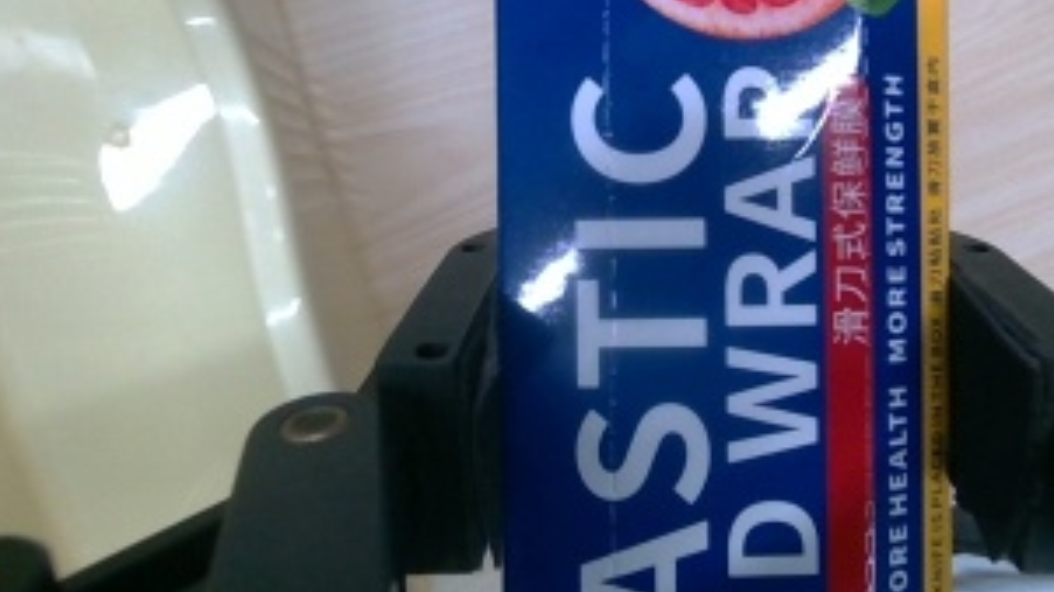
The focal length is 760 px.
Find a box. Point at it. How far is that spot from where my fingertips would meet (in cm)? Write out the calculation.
Where the fingertips would meet: pixel (706, 285), depth ~ 11.4 cm
Box: pixel (726, 75), depth ~ 8.3 cm
Ahead = object depth - fingertip depth = 8.3 - 11.4 = -3.1 cm
Right of the fingertips ~ 0.0 cm
Down from the fingertips ~ -2.5 cm
Distance = sqrt(ahead**2 + right**2 + down**2) = sqrt((-3.1)**2 + 0.0**2 + (-2.5)**2) = 4.0 cm
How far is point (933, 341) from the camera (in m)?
0.085
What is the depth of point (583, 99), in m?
0.083
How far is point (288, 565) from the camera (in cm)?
5.2
